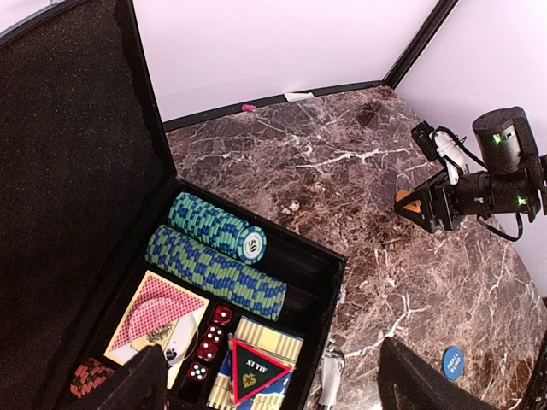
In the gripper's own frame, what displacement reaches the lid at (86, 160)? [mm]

The gripper should go 134 mm left, 42 mm up and 119 mm forward.

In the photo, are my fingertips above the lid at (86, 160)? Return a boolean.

False.

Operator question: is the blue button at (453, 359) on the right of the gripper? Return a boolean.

true

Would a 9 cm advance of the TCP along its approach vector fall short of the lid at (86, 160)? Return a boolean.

true

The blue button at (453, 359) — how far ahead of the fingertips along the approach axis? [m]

Still 0.14 m.

